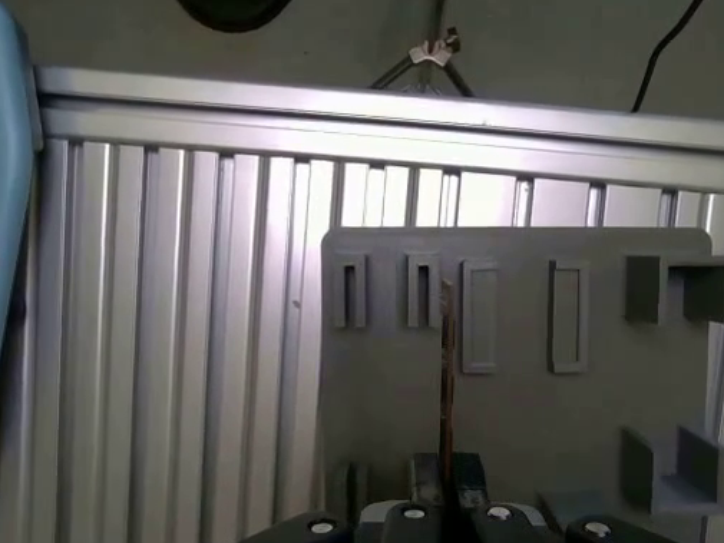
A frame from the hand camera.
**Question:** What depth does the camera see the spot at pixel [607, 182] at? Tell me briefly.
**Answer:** Approximately 297 mm.

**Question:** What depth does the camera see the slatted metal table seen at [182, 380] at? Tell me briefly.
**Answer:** Approximately 309 mm.

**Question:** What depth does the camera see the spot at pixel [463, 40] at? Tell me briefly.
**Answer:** Approximately 1101 mm.

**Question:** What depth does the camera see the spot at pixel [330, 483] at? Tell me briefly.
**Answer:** Approximately 296 mm.

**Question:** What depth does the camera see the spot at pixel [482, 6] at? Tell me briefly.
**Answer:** Approximately 1099 mm.

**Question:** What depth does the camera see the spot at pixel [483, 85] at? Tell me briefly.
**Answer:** Approximately 1102 mm.

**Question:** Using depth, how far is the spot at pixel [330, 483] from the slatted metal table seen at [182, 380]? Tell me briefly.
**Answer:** approx 97 mm

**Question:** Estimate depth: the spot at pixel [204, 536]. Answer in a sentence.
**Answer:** It's about 311 mm away.

